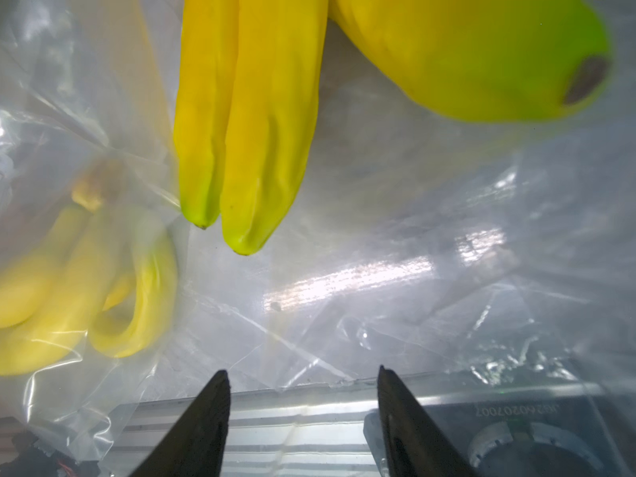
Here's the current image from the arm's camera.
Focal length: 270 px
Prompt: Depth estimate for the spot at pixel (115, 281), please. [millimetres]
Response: 186 mm, roughly.

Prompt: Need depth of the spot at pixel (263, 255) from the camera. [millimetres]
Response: The camera is 196 mm from the spot at pixel (263, 255).

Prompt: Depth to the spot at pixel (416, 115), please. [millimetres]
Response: Around 145 mm.

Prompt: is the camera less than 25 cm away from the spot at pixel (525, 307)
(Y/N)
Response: Y

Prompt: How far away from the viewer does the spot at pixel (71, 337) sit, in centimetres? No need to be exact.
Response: The camera is 17 cm from the spot at pixel (71, 337).

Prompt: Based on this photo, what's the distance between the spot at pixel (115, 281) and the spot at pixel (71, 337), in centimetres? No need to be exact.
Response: It's about 4 cm.

